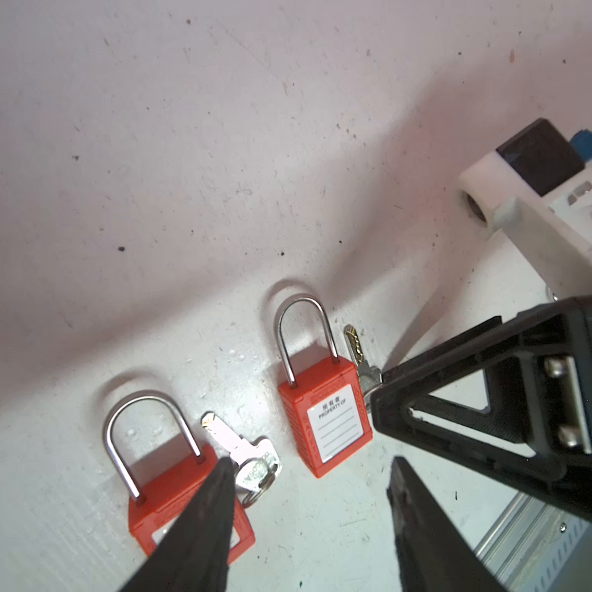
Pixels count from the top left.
- From the spot where the gripper fingertips meet, where is the red padlock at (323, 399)? I want three numbers in centimetres, along the camera axes x forward, y right, z up.
= [7.1, 0.7, 0.0]
- Please provide the x, y, z coordinates, in centimetres, of the shackle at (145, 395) in a frame centered at the closed fingertips of the gripper and aligned with the camera (x forward, y right, z up).
= [4.0, -6.6, 1.1]
- How far is the silver key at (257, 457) from the closed-fingertip point along each camera axis (x forward, y right, z up)? Report x, y, z in centimetres, measured from the fingertips.
= [7.8, -2.7, -3.0]
